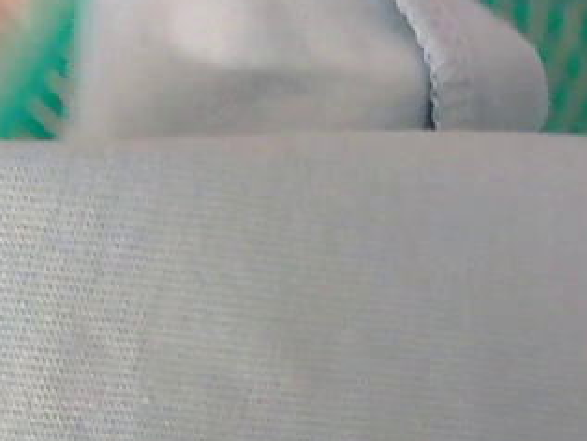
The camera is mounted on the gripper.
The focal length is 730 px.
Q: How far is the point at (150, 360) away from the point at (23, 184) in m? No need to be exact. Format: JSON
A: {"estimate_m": 0.02}
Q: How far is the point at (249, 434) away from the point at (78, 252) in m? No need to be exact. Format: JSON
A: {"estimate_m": 0.02}
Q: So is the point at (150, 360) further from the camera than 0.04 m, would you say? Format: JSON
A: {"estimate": true}
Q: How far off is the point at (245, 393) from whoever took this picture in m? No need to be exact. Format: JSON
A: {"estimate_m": 0.06}
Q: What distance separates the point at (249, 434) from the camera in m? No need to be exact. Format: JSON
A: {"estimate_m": 0.06}
